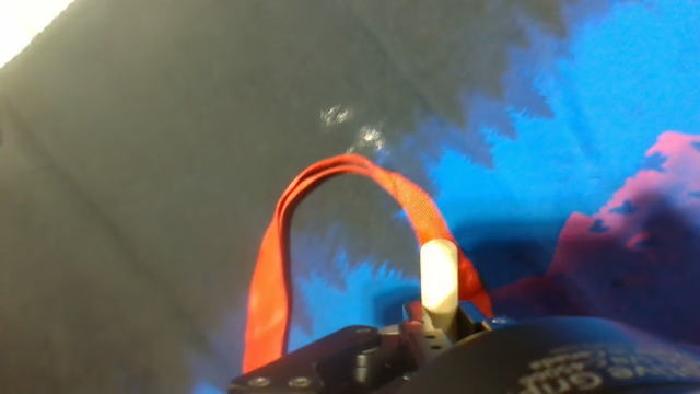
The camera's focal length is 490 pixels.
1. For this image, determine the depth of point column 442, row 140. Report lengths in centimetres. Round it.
33 cm
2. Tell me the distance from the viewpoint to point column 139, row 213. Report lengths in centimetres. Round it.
36 cm
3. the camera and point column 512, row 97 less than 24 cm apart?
no
